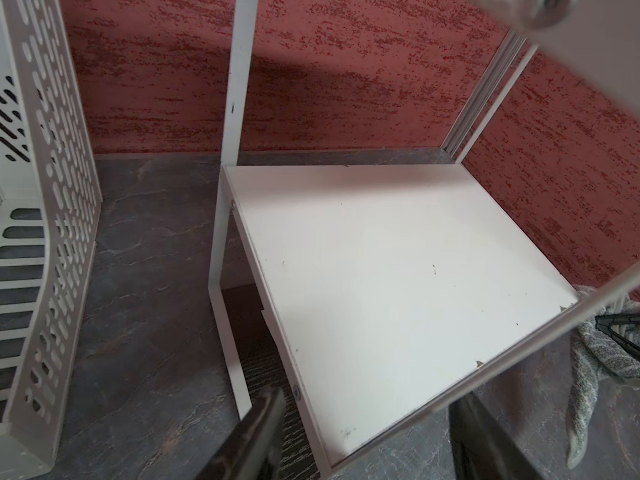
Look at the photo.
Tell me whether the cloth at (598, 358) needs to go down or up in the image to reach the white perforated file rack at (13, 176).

up

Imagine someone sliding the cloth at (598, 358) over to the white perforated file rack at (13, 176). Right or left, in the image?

left

